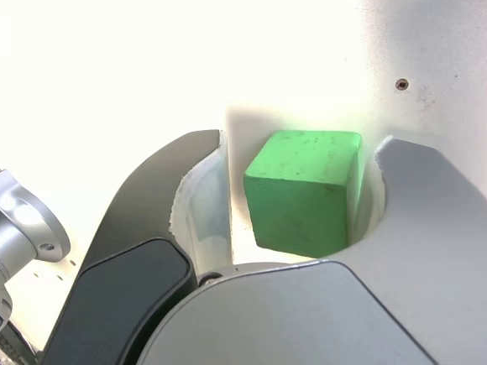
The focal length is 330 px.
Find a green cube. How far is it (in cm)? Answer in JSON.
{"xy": [316, 168], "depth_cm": 12.3}
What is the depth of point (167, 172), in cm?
9.3
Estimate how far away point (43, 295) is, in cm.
50.2
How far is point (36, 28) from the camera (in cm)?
19.8
